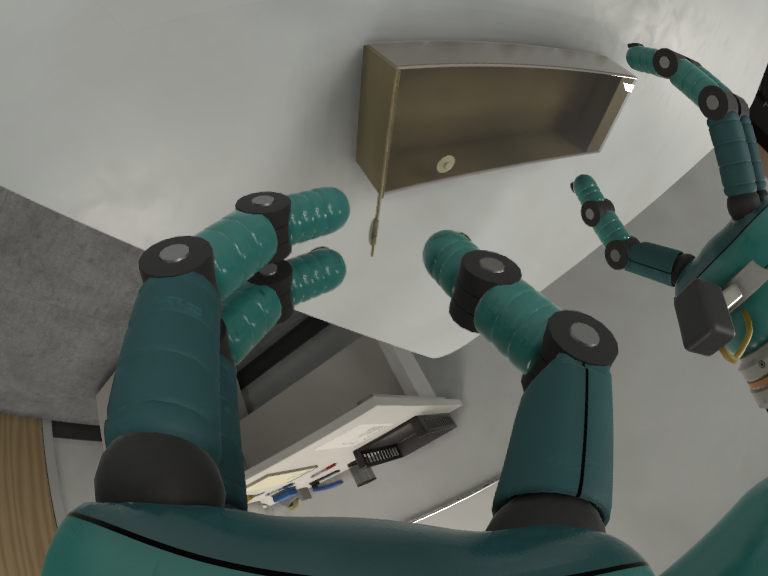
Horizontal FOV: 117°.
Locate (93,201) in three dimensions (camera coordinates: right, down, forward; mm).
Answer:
(-138, -41, 138)

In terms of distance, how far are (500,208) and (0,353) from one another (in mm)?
1774

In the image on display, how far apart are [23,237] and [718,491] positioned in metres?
2.39

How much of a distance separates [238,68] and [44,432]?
2270 millimetres

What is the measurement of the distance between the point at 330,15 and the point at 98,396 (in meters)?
1.94

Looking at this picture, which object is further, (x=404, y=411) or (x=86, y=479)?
(x=86, y=479)

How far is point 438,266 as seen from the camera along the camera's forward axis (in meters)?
0.12

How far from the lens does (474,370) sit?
4.546 feet

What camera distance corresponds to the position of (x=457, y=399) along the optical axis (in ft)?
4.37

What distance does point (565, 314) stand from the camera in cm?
8.8

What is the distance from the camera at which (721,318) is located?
0.10 m

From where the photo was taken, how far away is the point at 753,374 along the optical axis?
0.12 m

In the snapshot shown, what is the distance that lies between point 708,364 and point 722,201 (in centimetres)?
66.9

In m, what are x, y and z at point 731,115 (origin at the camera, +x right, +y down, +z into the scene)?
(0.160, -0.079, 0.107)

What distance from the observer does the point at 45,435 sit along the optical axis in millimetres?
1311

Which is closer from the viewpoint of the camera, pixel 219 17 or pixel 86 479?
pixel 219 17

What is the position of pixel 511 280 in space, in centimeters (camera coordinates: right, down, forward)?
(3.5, -0.2, 10.0)

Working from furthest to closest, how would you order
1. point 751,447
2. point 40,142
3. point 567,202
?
point 751,447, point 567,202, point 40,142

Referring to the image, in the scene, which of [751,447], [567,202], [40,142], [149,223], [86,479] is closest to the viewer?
[40,142]

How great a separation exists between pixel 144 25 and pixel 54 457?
2.24 metres

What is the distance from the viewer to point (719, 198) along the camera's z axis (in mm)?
1077

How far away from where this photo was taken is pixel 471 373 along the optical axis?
1.39 m

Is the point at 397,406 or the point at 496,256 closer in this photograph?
the point at 496,256
